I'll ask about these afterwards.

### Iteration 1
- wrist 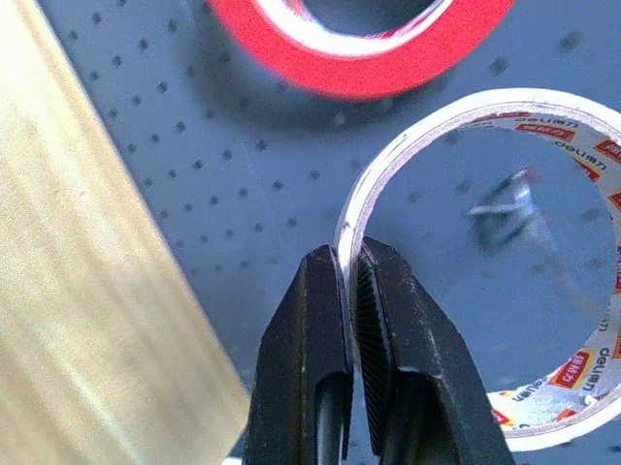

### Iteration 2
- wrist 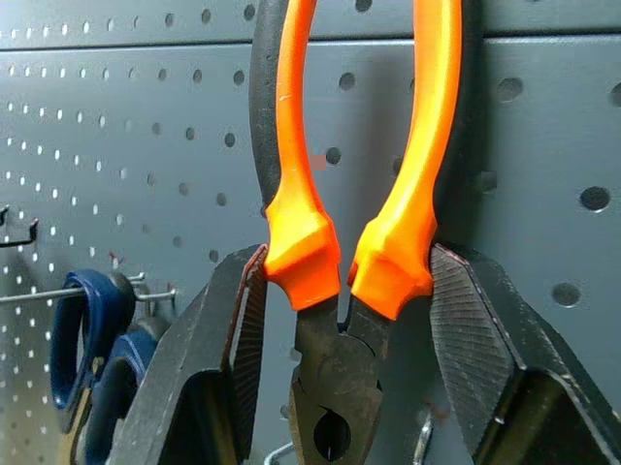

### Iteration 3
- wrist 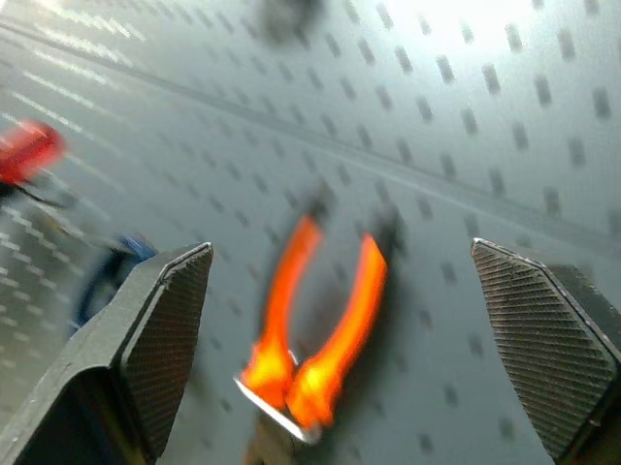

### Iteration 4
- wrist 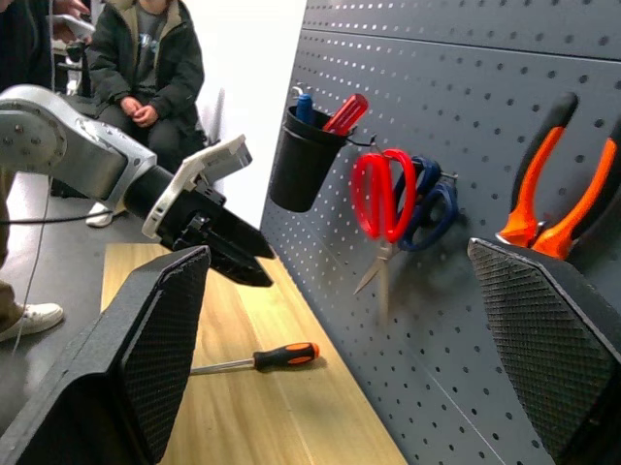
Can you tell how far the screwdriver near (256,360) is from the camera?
The depth is 18.5 inches.
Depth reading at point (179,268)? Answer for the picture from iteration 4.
The depth is 3.3 inches.
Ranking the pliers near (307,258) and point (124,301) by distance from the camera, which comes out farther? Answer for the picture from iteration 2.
It's point (124,301).
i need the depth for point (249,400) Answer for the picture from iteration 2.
Somewhere near 2.9 inches.
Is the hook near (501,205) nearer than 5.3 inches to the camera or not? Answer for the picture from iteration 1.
No
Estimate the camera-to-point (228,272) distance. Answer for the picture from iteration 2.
3.1 inches, roughly.
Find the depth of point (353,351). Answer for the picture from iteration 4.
It's roughly 20.2 inches from the lens.
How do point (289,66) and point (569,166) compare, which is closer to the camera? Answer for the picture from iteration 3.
Point (569,166) is nearer.
